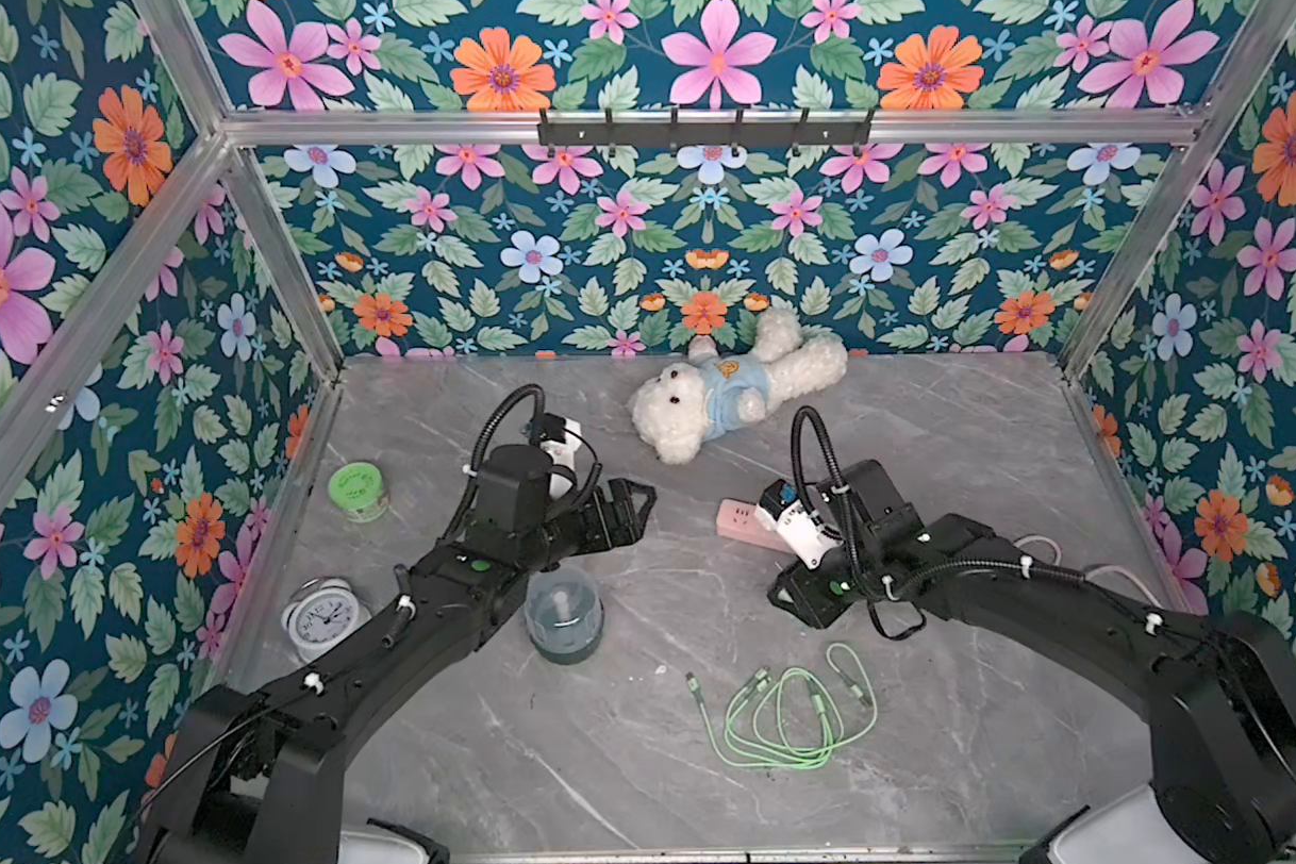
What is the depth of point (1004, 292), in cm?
117.2
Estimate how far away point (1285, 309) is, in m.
0.856
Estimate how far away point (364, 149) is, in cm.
98.5
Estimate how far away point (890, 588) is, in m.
0.645
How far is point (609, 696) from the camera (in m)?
0.897
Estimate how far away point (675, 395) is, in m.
1.060
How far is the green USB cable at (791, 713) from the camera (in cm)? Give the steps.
Actual size ≈ 20.0 cm
Opposite edges: (703, 730), (879, 696)
Size in the image = √((879 − 703)² + (730 − 696)²) = 179 px
Focal length ≈ 780 px
Depth = focal length × actual size ÷ size in the image = 780 × 20.0 ÷ 179 = 87.2 cm
